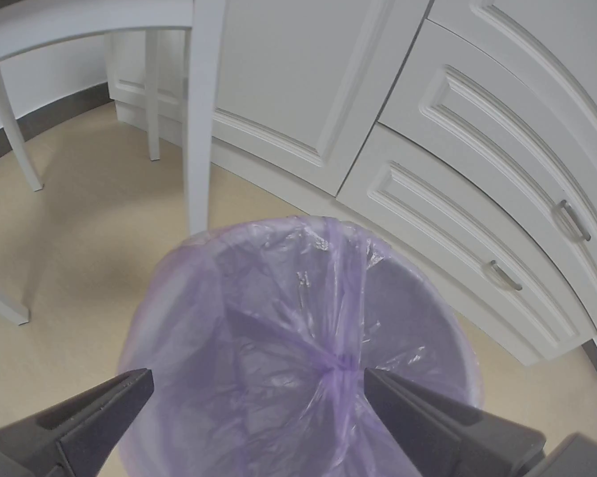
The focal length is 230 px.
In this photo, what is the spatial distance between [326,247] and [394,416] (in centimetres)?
13.4

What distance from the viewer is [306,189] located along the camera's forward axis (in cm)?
52.7

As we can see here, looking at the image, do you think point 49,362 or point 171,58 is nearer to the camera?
point 49,362

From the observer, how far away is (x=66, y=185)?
0.389m

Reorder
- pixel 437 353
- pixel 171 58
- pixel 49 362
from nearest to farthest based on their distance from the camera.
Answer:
pixel 437 353 → pixel 49 362 → pixel 171 58

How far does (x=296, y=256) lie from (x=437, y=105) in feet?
1.113

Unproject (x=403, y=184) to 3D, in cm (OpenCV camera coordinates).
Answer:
(19.8, -10.1, 42.3)

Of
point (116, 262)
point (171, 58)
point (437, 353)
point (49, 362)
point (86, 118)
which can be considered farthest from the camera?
point (86, 118)

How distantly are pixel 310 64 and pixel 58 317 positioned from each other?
1.967 ft

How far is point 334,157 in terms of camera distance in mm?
446

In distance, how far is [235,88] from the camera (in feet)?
1.396

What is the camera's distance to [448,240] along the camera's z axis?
442 mm

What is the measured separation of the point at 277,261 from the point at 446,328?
0.146m

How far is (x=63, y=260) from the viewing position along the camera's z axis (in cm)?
28.8

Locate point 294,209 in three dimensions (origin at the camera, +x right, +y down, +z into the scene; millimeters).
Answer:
(-8, -70, 567)

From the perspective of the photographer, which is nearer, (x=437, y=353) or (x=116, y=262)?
(x=437, y=353)

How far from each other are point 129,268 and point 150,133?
0.365 m

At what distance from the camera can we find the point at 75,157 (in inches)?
17.95

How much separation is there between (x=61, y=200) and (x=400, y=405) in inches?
26.39

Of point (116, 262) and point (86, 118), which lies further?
point (86, 118)

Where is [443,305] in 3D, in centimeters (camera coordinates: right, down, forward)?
(11.9, 5.0, 17.0)

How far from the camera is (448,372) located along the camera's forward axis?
15.7 cm

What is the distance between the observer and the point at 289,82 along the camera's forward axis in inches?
15.15
